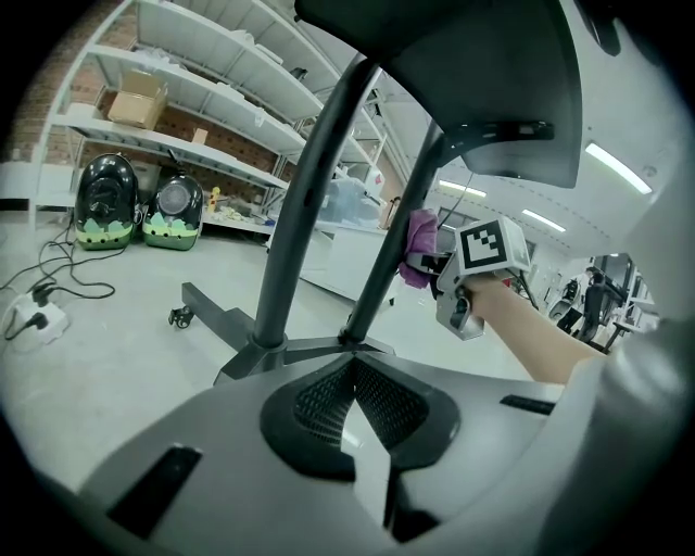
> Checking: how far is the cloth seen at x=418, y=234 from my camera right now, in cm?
About 28.9 centimetres.
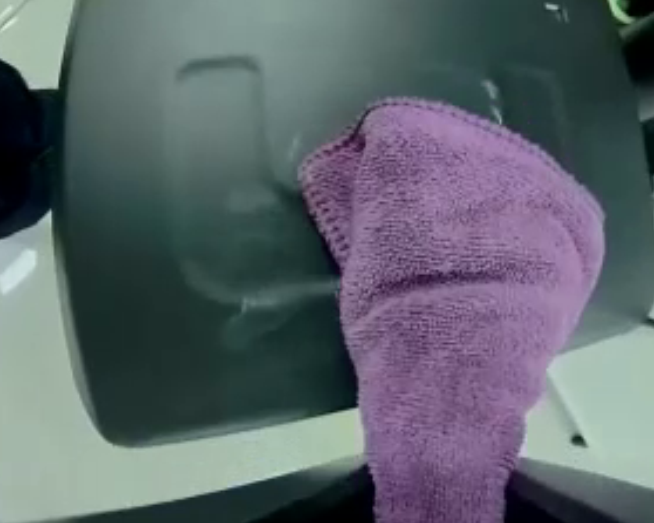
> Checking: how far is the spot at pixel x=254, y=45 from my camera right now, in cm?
About 12.4 centimetres.
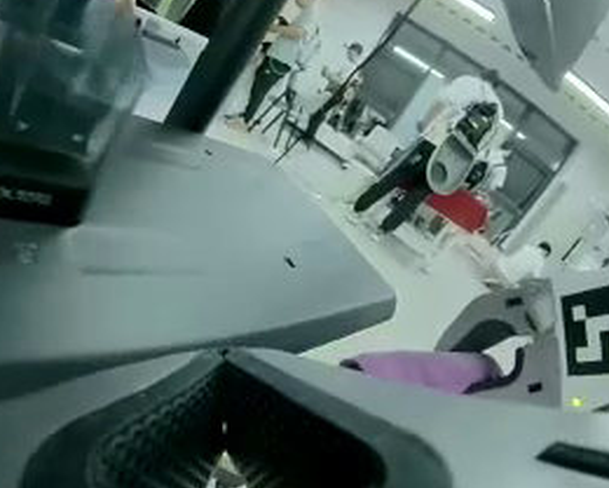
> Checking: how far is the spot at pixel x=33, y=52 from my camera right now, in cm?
About 8.2 centimetres.
